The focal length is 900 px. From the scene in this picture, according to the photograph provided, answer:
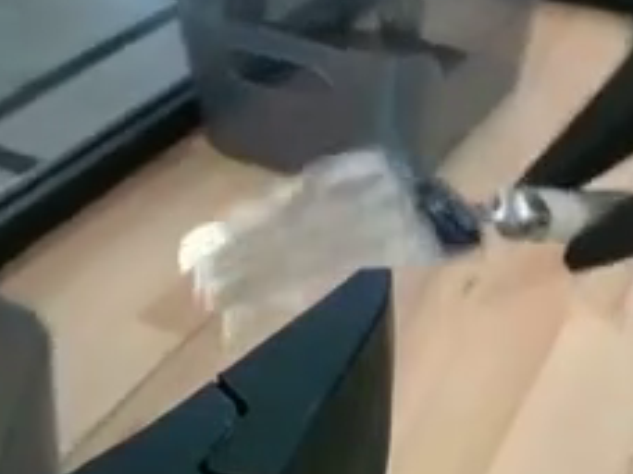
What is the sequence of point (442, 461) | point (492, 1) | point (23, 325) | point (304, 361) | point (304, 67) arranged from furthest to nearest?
1. point (492, 1)
2. point (304, 67)
3. point (442, 461)
4. point (23, 325)
5. point (304, 361)

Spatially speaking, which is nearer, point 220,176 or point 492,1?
point 220,176

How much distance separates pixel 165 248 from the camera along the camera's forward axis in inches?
16.34

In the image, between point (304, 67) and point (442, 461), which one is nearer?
point (442, 461)

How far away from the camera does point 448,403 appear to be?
33.7cm

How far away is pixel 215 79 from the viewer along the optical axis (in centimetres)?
45.0

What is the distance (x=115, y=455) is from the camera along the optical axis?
0.068 metres

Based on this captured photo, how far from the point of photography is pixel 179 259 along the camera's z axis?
0.407 m

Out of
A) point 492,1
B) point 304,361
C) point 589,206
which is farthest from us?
point 492,1

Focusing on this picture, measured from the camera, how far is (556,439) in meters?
0.321

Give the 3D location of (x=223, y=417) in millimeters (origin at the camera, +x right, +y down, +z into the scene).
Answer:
(-7, 13, 71)

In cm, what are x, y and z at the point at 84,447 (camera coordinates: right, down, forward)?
(-7.8, 7.1, 33.0)

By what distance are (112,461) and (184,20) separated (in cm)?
39.7

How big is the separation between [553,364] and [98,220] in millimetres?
216

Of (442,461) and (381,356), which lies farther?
(442,461)

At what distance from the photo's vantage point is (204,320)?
378 mm

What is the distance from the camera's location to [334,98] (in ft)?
1.363

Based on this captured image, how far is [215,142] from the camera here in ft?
1.563

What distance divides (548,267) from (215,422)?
344 millimetres

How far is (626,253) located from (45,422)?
0.160 meters

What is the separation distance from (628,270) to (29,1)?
256.4 centimetres

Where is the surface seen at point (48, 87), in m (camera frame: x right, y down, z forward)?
(-0.635, -0.365, 2.247)
